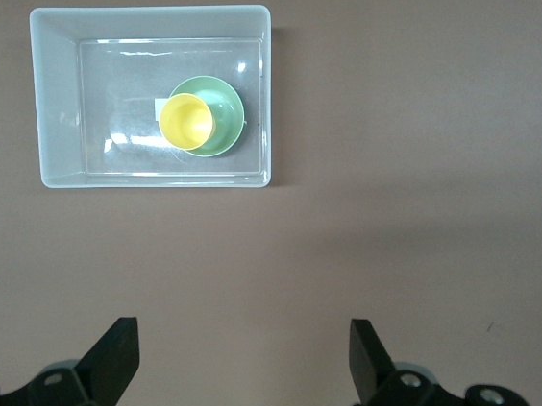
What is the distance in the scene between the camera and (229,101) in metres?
0.583

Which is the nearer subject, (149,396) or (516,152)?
(516,152)

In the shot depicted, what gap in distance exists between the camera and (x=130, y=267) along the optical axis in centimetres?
62.9

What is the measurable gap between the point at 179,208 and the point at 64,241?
8.04 inches

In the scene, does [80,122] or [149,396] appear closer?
[80,122]

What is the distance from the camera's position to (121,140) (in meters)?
0.605

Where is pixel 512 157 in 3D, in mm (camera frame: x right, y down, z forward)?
(395, -74, 608)

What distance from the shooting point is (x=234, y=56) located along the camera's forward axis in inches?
23.19

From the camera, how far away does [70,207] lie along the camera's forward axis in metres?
0.617

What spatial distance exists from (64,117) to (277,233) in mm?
378

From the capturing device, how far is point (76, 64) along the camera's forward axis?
587 mm

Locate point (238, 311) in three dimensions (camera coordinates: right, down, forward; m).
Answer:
(-0.055, 0.186, 0.639)

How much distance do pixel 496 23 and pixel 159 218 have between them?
2.046 feet

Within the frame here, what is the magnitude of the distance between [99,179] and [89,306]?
0.223m

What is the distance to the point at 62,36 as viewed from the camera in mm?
550

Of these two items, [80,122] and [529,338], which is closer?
[80,122]

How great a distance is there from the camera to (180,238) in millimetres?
624

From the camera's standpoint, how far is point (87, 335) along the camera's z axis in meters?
0.644

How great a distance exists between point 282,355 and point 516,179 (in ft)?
1.619

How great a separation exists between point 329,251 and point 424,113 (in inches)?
10.73

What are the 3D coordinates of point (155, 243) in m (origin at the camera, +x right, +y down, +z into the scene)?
(-0.195, 0.068, 0.624)
